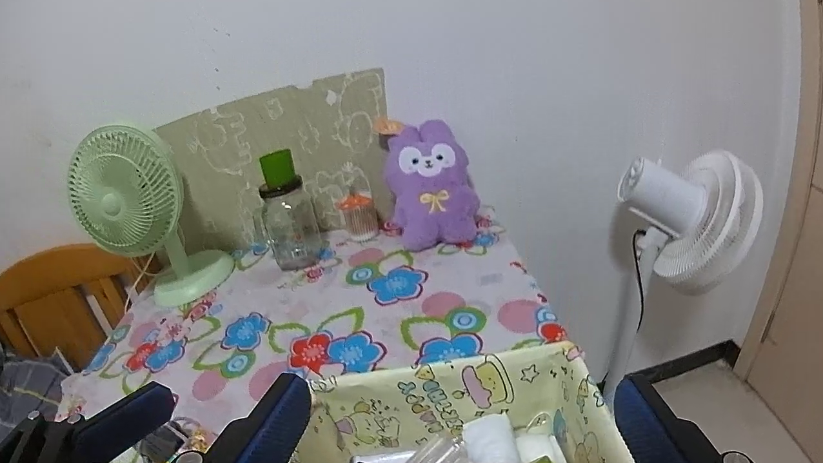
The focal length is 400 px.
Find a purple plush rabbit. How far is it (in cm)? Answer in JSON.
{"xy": [433, 185], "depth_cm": 59.7}
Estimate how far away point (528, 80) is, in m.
0.654
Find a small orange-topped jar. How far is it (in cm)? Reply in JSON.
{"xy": [358, 214], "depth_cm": 63.5}
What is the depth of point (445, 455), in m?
0.243
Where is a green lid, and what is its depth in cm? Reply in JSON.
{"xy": [277, 169], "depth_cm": 53.3}
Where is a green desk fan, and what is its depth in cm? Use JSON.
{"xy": [123, 207], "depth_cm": 40.7}
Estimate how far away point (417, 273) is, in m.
0.555
